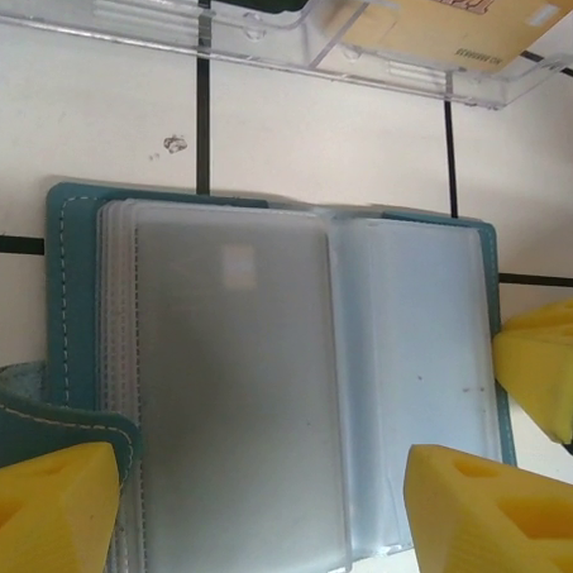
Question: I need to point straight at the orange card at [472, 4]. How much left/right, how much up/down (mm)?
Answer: right by 68 millimeters, up by 82 millimeters

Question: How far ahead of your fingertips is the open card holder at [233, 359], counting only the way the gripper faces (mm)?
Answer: roughly 33 millimeters

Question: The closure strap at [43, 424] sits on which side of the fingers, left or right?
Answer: left

